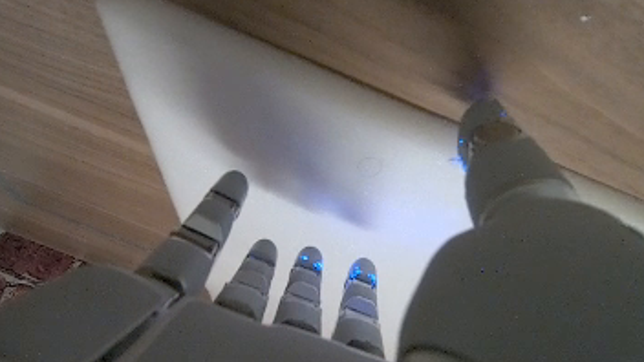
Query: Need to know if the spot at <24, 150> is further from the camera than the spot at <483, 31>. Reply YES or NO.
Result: YES.
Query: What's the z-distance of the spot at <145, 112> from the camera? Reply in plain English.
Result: The photo places the spot at <145, 112> at a depth of 20.4cm.
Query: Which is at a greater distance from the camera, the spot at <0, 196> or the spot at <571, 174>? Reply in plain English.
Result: Between the spot at <0, 196> and the spot at <571, 174>, the more distant from the lens is the spot at <0, 196>.
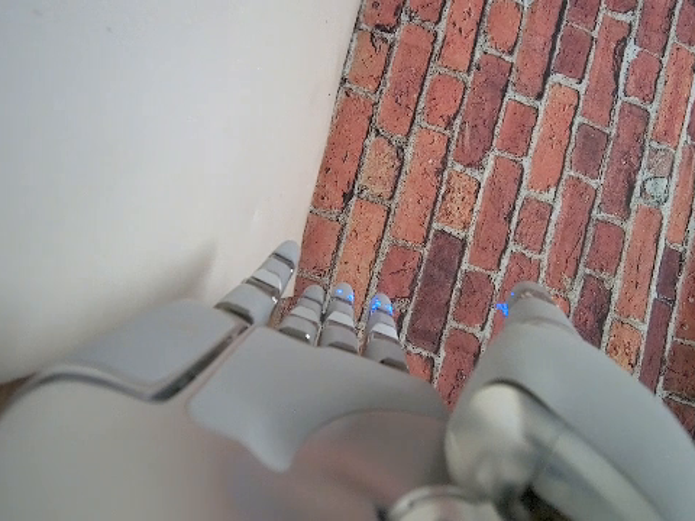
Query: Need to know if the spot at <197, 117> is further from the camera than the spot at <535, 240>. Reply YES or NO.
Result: NO.
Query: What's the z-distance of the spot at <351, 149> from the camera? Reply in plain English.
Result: The photo places the spot at <351, 149> at a depth of 53.8cm.
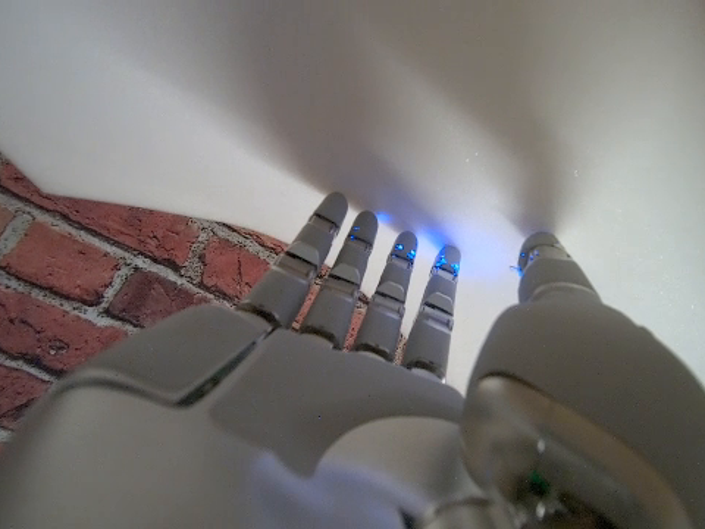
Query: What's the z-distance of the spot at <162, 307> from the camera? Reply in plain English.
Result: The photo places the spot at <162, 307> at a depth of 41.3cm.
